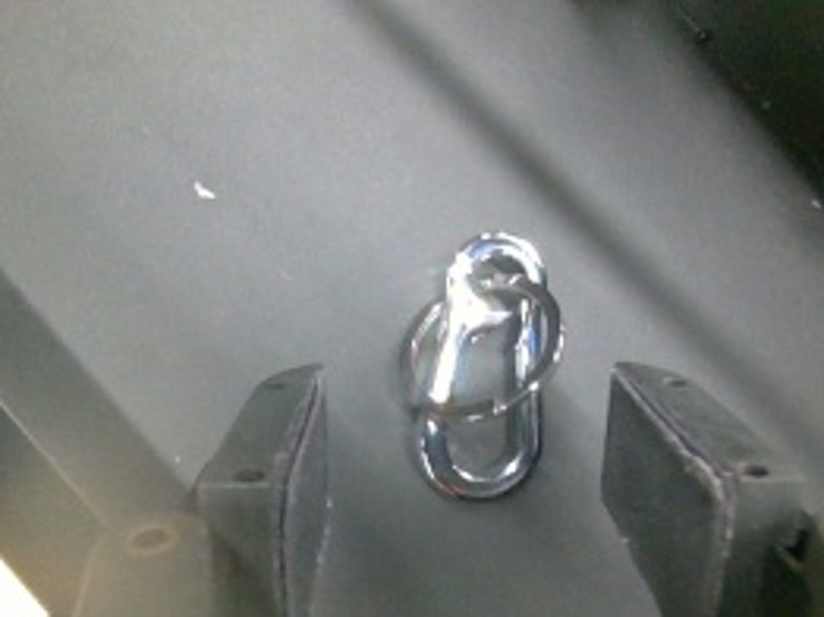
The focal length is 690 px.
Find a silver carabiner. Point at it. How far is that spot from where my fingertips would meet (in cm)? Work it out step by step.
Where the fingertips would meet: pixel (461, 417), depth ≈ 11.2 cm
Silver carabiner: pixel (498, 297), depth ≈ 13.3 cm
Forward = object depth - fingertip depth = 13.3 - 11.2 = 2.1 cm
Right of the fingertips ≈ 0.9 cm
Down from the fingertips ≈ -2.2 cm
Distance = √(forward² + right² + down²) = √(2.1² + 0.9² + (-2.2)²) = 3.2 cm
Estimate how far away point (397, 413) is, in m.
0.132
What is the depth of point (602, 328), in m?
0.133
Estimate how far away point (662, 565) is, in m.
0.083
